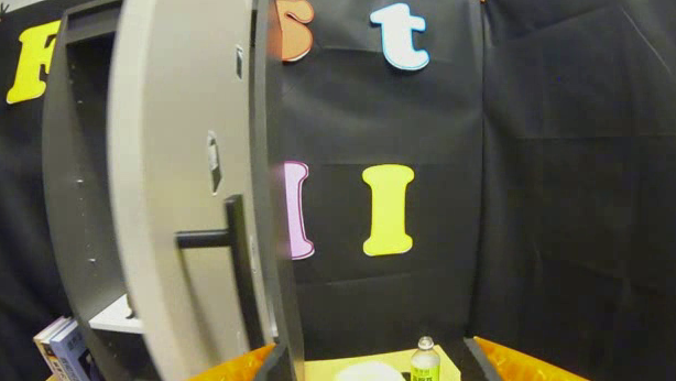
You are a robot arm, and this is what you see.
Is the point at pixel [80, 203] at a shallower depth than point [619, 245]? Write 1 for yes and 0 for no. 1
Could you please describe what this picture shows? A grey cabinet with its door open stands in front of a black backdrop decorated with colourful letters, with a bottle on a yellow surface below and orange gripper fingers at the bottom edge.
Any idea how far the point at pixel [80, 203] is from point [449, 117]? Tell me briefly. Somewhere around 107 cm.
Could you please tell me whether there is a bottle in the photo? Yes, there is.
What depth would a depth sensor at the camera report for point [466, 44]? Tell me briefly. Close to 112 cm.
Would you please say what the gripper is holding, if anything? The gripper does not appear to be holding anything.
